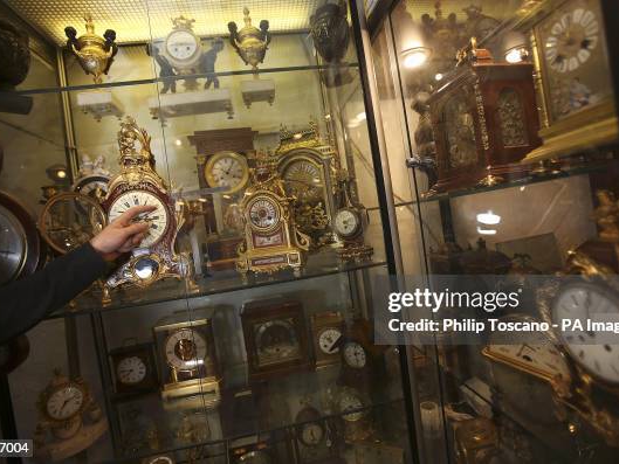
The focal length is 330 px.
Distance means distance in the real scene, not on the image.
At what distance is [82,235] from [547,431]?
5.16ft

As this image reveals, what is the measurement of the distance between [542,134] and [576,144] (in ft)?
0.34

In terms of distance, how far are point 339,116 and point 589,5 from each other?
3.17 feet

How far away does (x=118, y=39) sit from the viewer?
4.78 ft

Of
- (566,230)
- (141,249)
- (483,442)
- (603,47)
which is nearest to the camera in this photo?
(603,47)

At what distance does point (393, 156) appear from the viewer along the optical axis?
1.26 meters

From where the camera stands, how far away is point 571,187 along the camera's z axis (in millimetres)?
650

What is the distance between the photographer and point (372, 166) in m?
1.26

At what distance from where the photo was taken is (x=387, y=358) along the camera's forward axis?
1304mm

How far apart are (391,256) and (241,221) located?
594mm

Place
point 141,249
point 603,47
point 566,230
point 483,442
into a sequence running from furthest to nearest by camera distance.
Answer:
point 141,249, point 483,442, point 566,230, point 603,47

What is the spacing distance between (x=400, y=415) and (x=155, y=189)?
1.28 meters

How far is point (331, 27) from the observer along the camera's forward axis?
1389mm

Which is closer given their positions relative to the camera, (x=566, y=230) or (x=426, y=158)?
(x=566, y=230)

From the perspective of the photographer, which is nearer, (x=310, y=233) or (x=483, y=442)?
(x=483, y=442)

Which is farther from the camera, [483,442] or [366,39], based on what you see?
[366,39]

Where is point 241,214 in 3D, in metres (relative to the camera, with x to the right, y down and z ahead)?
(-0.27, -0.07, 1.31)

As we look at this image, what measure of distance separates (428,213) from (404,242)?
0.14 meters

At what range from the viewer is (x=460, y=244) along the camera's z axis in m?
1.05

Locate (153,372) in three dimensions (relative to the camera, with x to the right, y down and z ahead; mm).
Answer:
(-627, 565, 1327)

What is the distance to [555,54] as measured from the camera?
64 centimetres

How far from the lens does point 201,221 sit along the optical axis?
129 cm

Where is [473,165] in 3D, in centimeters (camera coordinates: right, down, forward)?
(46, -19, 92)
